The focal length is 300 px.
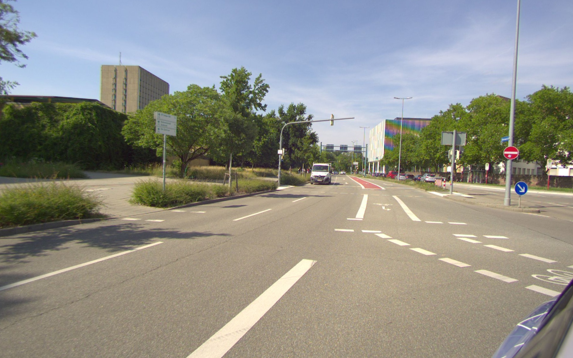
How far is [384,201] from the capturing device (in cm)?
1547

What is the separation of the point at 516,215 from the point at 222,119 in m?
13.3

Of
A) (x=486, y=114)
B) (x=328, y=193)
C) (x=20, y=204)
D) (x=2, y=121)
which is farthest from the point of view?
(x=486, y=114)

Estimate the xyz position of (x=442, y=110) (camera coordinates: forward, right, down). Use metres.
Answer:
(76.86, 39.44, -16.56)

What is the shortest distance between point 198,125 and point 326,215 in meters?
17.2

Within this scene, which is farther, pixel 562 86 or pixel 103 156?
pixel 562 86

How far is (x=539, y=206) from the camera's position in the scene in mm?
14746

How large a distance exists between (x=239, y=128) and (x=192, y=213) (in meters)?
7.16

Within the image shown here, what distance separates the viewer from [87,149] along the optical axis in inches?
1049

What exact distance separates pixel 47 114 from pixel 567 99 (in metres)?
69.3

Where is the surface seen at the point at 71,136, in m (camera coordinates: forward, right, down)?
(26.31, -18.77, -3.60)

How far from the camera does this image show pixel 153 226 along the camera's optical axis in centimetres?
754

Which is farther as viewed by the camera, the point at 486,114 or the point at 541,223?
the point at 486,114

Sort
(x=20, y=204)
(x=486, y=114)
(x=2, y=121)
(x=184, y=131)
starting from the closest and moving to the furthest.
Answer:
(x=20, y=204) → (x=184, y=131) → (x=2, y=121) → (x=486, y=114)

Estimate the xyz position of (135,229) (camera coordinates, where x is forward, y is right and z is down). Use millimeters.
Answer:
(7129, -3557, 1134)

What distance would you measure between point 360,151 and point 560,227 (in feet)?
210

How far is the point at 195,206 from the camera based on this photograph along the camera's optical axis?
11654mm

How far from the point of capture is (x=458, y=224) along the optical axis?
898cm

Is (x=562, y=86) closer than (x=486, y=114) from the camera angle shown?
Yes

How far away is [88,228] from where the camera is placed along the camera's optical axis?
23.1 feet

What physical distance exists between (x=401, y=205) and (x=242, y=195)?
788cm

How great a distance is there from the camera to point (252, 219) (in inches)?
360

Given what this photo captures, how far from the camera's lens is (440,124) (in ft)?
252
